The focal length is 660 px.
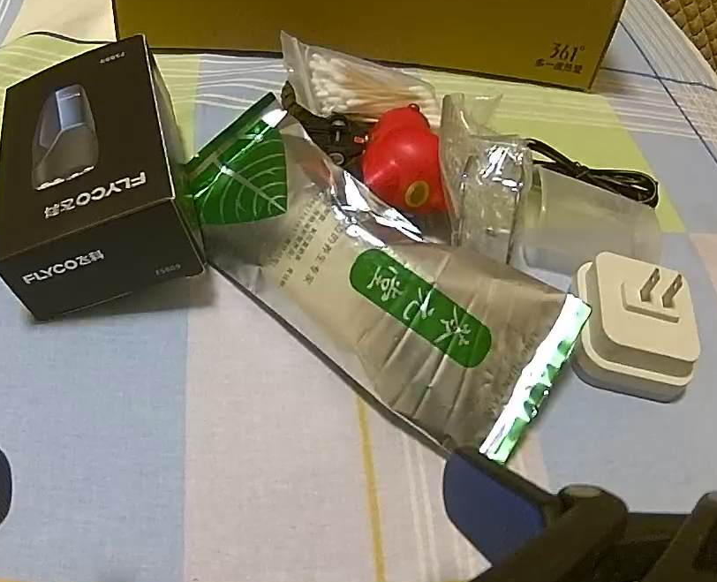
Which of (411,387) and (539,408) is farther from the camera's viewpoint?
(539,408)

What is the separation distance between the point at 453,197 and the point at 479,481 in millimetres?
180

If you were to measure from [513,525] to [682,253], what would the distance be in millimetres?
308

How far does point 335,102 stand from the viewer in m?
0.339

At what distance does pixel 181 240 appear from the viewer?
0.249m

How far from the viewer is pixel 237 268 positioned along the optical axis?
28.7 centimetres

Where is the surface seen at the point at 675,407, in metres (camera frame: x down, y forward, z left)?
(0.055, 0.293, -0.158)

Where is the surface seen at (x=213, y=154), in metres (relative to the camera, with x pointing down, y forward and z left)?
(-0.065, 0.300, 0.067)

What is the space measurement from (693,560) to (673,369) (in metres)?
0.230

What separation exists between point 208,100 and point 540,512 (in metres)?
0.330

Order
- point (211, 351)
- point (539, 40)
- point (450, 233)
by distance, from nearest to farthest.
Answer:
1. point (211, 351)
2. point (450, 233)
3. point (539, 40)

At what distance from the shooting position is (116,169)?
0.246 m

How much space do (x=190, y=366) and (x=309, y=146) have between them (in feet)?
0.383

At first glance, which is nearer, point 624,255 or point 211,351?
point 211,351

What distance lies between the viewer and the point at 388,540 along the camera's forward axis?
234 mm

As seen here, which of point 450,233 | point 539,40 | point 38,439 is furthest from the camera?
point 539,40

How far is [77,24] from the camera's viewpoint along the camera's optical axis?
405 millimetres

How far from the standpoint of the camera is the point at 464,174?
28.4 cm

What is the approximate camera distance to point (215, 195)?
29.2 centimetres

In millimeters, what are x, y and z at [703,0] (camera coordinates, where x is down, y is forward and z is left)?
(-438, 853, -558)

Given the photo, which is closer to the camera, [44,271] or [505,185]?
[44,271]

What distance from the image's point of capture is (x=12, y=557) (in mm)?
200

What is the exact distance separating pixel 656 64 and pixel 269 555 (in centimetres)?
49.8
